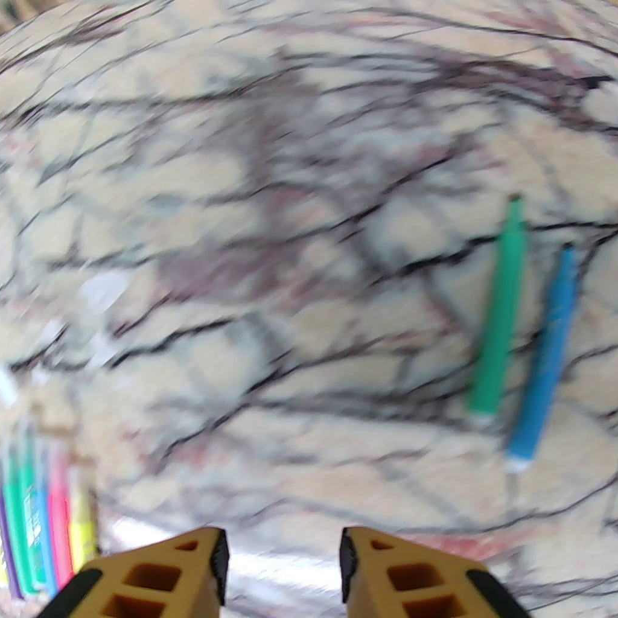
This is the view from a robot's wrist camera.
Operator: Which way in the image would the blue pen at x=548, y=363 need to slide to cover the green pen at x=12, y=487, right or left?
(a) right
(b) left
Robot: b
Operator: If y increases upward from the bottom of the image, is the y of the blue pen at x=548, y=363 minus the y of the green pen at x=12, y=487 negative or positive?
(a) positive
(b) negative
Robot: a
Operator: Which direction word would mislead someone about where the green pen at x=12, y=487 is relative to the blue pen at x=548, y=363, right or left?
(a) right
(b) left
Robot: a
